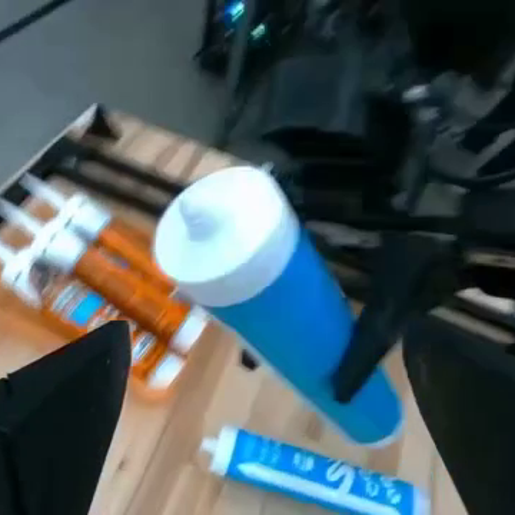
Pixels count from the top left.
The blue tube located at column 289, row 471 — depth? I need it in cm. ~44.4 centimeters
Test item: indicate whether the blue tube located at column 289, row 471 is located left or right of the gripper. right
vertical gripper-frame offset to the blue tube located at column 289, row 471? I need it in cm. down by 28.6 centimeters
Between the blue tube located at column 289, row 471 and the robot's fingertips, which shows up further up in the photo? the robot's fingertips
